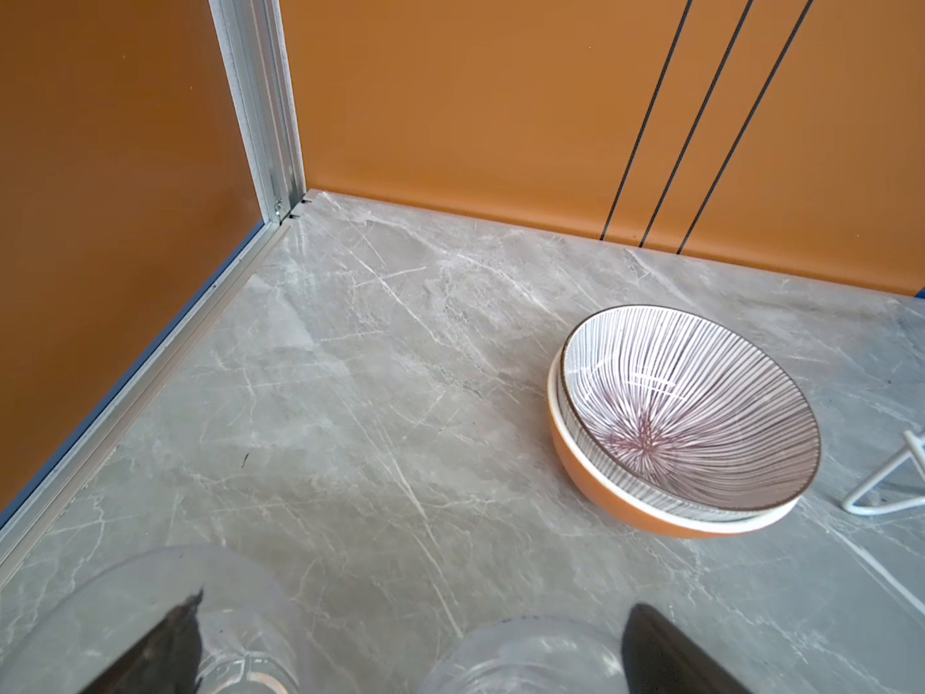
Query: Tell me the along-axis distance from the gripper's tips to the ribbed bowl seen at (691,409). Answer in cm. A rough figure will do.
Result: About 15 cm along the axis.
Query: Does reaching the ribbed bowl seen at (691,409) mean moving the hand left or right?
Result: The ribbed bowl seen at (691,409)? right.
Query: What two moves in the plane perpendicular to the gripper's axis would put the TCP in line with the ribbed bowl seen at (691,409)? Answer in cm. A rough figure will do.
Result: It's 16 cm right and 4 cm down in the gripper's frame.
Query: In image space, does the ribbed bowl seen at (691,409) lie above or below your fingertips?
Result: In the picture, the ribbed bowl seen at (691,409) is above the fingertips.
